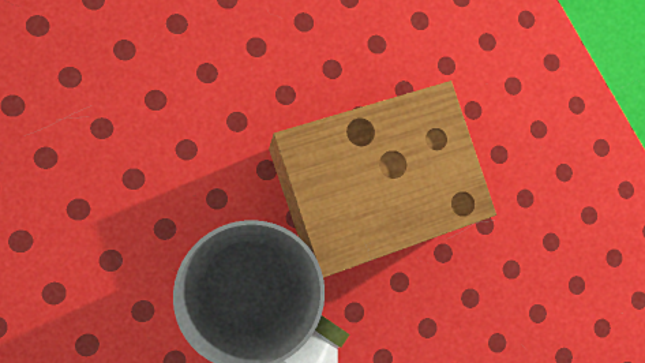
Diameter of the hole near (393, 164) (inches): 1 inch
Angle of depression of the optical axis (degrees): 80 degrees
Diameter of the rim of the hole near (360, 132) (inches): 1 inch
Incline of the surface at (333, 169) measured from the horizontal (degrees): 0 degrees
